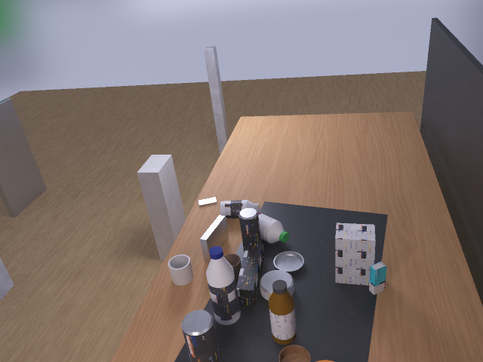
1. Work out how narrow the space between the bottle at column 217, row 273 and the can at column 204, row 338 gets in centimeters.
~6.5 centimeters
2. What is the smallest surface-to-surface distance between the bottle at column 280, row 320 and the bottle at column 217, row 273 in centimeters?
~9.0 centimeters
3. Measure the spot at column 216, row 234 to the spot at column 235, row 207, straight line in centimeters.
~15.2 centimeters
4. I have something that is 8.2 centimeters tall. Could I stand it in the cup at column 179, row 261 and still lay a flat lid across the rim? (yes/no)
No
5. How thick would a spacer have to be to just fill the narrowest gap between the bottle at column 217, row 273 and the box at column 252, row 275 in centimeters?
~0.6 centimeters
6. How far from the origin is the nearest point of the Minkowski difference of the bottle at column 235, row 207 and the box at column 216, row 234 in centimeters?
~7.5 centimeters
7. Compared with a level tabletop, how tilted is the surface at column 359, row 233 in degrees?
~0 deg
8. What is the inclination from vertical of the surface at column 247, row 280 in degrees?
~90 deg
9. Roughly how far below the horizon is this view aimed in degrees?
~30 deg
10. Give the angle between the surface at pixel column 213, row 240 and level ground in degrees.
~90 deg
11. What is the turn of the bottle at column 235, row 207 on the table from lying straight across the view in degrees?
~4 deg
